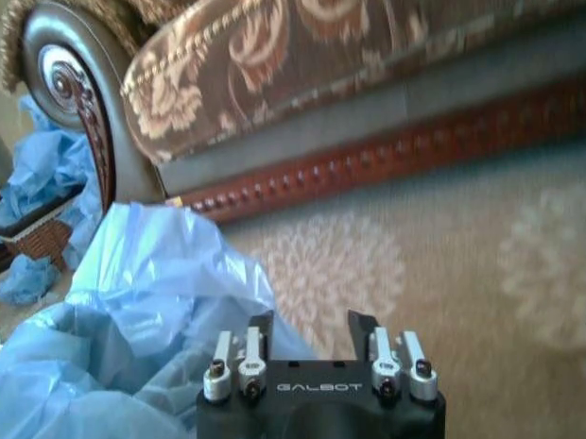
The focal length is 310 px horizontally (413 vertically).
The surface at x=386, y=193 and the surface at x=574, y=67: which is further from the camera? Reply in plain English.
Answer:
I'd go with the surface at x=386, y=193.
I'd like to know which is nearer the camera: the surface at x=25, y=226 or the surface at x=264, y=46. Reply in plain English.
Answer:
The surface at x=264, y=46 is closest.
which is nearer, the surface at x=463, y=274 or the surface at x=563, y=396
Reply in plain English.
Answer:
Going with the surface at x=563, y=396.
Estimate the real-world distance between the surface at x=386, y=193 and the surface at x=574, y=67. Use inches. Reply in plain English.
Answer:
About 15.6 inches.
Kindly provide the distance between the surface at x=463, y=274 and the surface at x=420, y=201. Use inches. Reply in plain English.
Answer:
roughly 8.8 inches
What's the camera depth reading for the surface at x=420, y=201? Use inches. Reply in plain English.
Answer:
Around 28.9 inches.
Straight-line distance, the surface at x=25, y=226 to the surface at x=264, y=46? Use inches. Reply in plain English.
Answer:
Approximately 47.5 inches.
